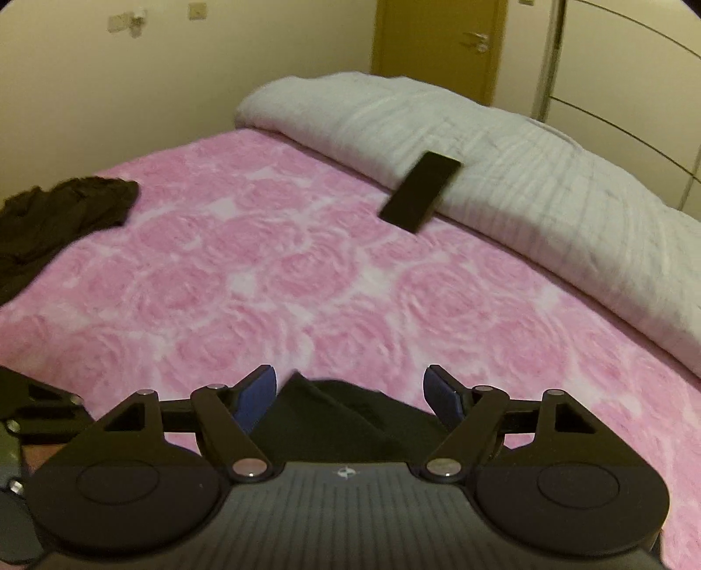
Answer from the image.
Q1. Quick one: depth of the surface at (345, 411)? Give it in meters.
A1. 0.232 m

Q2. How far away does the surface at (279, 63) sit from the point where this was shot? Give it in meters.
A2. 1.503 m

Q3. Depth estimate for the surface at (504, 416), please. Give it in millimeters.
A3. 77 mm

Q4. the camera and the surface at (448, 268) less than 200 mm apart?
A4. no

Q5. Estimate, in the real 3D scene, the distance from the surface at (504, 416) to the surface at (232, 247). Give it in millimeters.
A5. 405 mm

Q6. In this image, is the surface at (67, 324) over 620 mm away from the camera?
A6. no

